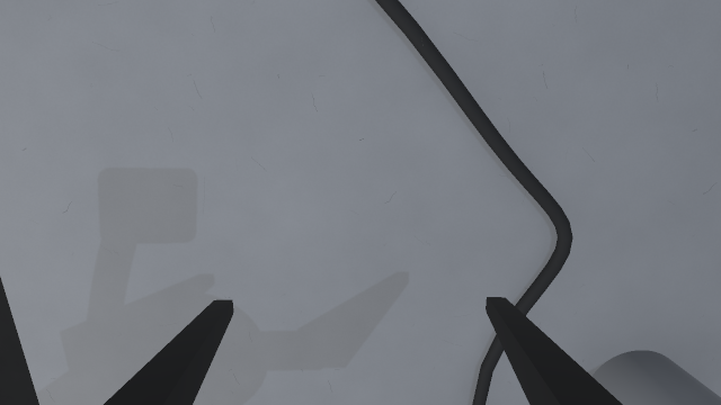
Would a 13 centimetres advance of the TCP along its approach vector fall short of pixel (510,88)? Nope
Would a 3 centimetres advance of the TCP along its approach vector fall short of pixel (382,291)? Yep
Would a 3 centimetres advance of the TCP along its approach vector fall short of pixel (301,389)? Yep
